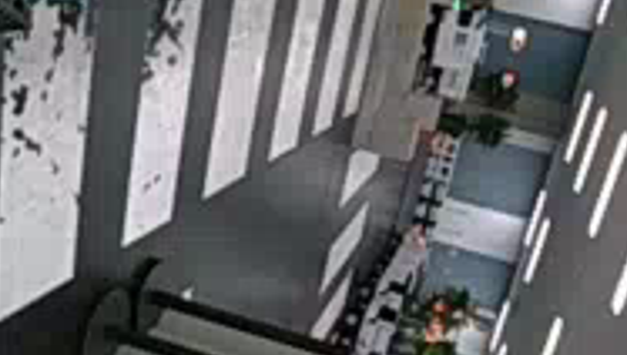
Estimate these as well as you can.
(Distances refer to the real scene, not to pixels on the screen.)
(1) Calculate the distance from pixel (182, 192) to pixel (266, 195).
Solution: 1.28 m
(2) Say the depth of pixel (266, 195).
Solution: 4.38 m
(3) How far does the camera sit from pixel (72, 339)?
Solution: 2.47 m
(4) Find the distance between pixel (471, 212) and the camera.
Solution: 14.85 m
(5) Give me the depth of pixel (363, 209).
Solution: 8.56 m
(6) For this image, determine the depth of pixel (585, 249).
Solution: 8.49 m
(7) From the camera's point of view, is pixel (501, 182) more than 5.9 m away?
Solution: yes
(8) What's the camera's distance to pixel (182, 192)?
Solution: 3.13 m
